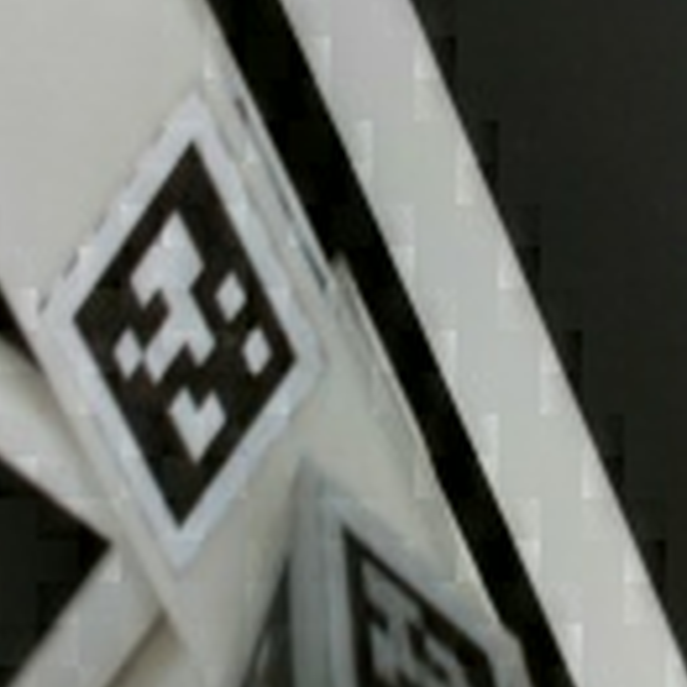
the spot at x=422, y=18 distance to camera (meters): 0.196
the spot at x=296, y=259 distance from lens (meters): 0.104
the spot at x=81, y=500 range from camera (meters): 0.115
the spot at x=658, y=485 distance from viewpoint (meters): 0.210
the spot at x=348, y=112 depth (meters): 0.173
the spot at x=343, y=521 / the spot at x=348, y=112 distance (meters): 0.090
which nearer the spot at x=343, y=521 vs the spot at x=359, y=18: spot at x=343, y=521
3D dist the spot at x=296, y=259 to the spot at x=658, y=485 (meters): 0.139
